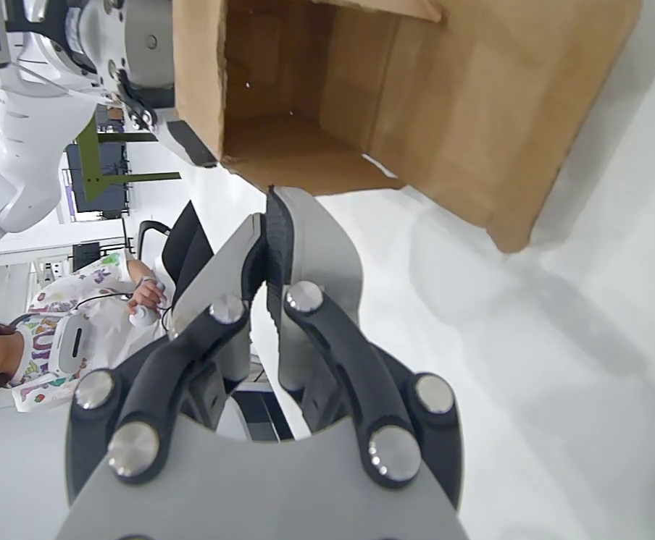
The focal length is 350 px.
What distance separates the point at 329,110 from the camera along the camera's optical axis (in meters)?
0.18

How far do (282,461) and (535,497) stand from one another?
13.4cm

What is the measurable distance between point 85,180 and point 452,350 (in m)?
1.13

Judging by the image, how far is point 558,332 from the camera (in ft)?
0.41

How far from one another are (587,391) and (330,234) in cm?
9.9

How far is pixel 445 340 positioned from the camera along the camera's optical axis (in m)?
0.17

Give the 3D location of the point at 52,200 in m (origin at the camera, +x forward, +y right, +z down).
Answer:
(0.412, -0.374, -0.090)

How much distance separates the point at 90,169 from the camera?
91.6 cm

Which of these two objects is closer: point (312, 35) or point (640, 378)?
point (640, 378)

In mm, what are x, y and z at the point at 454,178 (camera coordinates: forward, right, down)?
(139, 50, -36)

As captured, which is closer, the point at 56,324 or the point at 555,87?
the point at 555,87

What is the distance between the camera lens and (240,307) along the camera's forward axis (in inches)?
3.38

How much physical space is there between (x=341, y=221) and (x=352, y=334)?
0.460ft

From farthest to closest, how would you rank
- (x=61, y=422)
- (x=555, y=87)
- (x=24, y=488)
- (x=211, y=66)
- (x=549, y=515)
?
1. (x=61, y=422)
2. (x=24, y=488)
3. (x=549, y=515)
4. (x=211, y=66)
5. (x=555, y=87)

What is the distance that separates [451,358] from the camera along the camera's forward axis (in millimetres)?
170

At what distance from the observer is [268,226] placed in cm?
11.5

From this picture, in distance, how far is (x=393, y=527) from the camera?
5.7 centimetres
